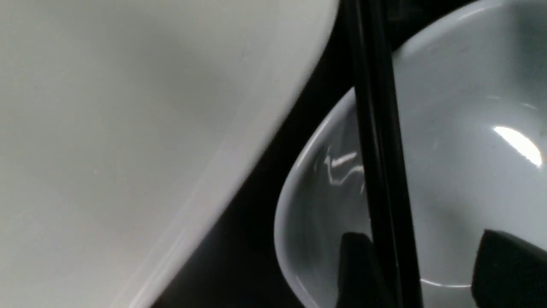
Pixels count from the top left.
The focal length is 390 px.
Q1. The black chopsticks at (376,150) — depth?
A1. 11.0 centimetres

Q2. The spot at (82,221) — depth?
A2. 15.5 centimetres

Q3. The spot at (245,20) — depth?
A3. 13.6 centimetres

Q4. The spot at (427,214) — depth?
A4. 15.0 centimetres

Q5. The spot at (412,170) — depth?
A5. 14.3 centimetres

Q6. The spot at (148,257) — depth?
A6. 16.0 centimetres

